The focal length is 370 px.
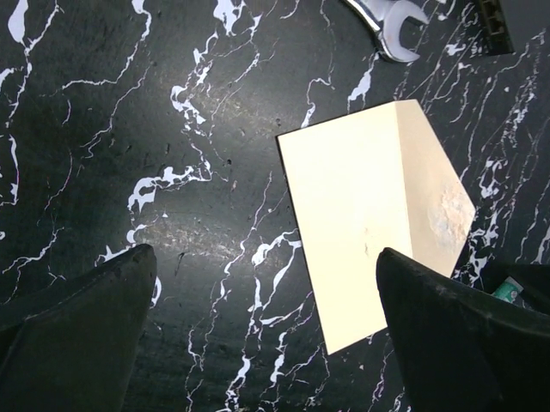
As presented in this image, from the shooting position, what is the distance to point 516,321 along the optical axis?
0.076m

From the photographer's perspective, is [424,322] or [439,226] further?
[439,226]

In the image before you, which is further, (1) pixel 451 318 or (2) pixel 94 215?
(2) pixel 94 215

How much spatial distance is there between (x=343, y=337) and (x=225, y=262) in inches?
5.89

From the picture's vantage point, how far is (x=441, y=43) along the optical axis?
328 millimetres

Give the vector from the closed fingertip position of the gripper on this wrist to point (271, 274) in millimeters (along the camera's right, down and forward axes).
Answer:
(1, 40, 170)

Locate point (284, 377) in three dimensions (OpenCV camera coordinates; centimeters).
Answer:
(0.9, 16.3, 35.0)

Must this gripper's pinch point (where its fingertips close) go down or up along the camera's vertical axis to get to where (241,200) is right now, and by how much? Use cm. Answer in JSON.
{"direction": "up", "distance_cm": 2.4}

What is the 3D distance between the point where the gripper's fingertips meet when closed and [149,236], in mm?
154

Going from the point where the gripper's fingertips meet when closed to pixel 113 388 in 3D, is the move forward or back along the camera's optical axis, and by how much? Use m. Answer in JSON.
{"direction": "back", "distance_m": 0.040}

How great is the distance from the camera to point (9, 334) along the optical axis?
66mm

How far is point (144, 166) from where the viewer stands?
262 millimetres

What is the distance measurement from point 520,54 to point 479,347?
0.391 metres

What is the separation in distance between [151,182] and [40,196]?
0.234 feet

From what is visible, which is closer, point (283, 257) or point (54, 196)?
point (54, 196)

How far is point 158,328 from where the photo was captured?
0.293 m

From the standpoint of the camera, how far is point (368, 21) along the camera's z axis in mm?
291

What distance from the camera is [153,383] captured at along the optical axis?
0.303m

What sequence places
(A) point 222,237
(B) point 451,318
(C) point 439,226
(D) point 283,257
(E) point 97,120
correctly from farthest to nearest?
(C) point 439,226 → (D) point 283,257 → (A) point 222,237 → (E) point 97,120 → (B) point 451,318

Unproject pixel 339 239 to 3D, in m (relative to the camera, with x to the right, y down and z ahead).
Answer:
(0.058, 0.030, 0.334)

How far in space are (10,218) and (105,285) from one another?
0.185 m

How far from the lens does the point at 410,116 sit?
0.319 metres

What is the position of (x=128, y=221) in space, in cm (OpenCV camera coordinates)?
(-10.6, 1.1, 26.6)

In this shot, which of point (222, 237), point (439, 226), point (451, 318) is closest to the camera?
point (451, 318)

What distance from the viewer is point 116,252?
0.268 metres

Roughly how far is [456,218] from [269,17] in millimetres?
236

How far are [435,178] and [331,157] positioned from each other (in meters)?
0.099
